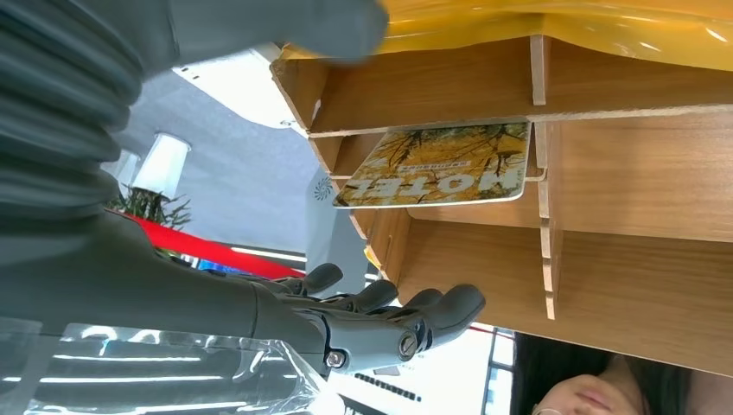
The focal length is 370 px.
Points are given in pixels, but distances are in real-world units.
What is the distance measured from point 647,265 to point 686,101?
0.12 meters

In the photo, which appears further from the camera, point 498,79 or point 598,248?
point 598,248

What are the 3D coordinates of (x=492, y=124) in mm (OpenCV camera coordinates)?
(44, -30, 129)

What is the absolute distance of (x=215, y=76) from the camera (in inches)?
9.38

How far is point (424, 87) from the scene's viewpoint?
0.487 feet

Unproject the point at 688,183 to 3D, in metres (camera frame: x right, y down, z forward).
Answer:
(0.144, -0.013, 0.163)

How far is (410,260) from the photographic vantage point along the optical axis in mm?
259

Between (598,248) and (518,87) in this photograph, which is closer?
(518,87)

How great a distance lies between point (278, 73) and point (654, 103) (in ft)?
0.42

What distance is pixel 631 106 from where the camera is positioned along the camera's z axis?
4.13 inches

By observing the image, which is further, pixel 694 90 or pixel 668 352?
pixel 668 352

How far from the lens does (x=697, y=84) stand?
0.10 metres

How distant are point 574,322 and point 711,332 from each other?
5.5 centimetres

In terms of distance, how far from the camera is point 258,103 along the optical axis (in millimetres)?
267

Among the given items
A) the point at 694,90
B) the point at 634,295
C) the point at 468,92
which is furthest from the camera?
the point at 634,295

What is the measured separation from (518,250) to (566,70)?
13.1cm

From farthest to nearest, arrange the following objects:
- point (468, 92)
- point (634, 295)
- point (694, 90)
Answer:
point (634, 295), point (468, 92), point (694, 90)

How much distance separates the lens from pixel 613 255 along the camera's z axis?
0.655ft

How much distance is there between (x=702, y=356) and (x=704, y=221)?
0.203ft

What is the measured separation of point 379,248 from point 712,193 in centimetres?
16.3

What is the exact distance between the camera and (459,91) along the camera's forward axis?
139 millimetres

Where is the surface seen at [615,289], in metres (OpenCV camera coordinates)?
(0.131, 0.040, 0.193)

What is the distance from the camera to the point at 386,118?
0.15 metres
